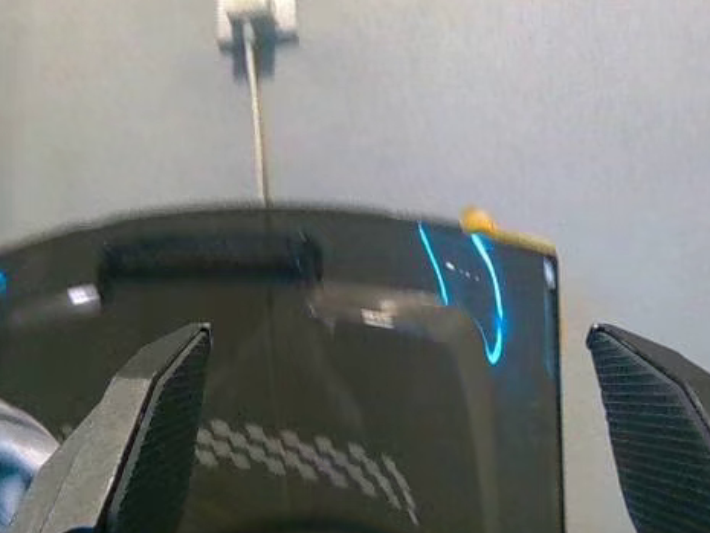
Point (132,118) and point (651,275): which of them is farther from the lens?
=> Point (132,118)
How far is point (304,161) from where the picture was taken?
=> Approx. 564 mm
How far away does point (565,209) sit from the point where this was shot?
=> Approx. 516 mm
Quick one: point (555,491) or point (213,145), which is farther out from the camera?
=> Point (213,145)
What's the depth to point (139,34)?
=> Approx. 619 mm
